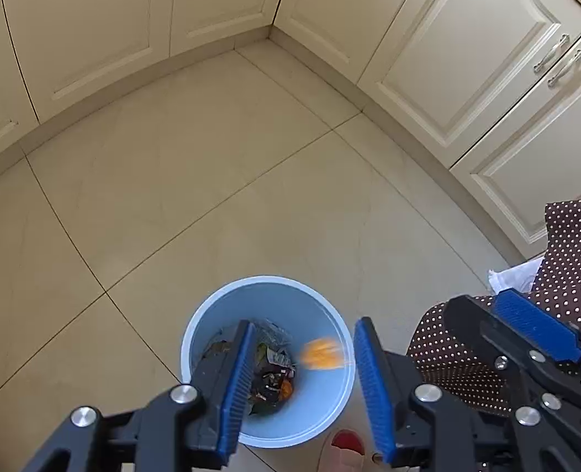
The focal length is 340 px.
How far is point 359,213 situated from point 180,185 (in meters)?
0.477

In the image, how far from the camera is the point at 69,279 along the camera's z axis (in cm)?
63.7

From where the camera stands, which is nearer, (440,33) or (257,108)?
(440,33)

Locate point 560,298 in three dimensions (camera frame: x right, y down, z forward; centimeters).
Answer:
(30.0, 6.8, 28.5)

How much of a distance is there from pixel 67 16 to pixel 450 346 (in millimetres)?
955

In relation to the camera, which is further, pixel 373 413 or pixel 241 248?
pixel 241 248

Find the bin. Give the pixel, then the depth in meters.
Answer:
(211, 322), 0.492 meters

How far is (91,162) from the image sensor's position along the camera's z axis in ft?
2.506

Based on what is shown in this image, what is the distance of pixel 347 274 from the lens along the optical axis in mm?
825

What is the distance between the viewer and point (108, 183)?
29.70 inches

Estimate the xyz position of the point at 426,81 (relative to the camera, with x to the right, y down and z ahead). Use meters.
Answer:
(0.384, -0.447, 0.850)

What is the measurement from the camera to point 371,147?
1041mm

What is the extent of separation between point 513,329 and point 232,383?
4.02 inches

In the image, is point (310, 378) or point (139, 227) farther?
point (139, 227)

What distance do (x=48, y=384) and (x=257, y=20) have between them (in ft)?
4.044

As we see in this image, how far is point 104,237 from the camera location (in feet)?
2.295

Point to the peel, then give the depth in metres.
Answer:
[321, 354], 0.541 metres

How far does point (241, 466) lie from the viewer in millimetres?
572

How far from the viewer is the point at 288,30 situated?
105.9 cm
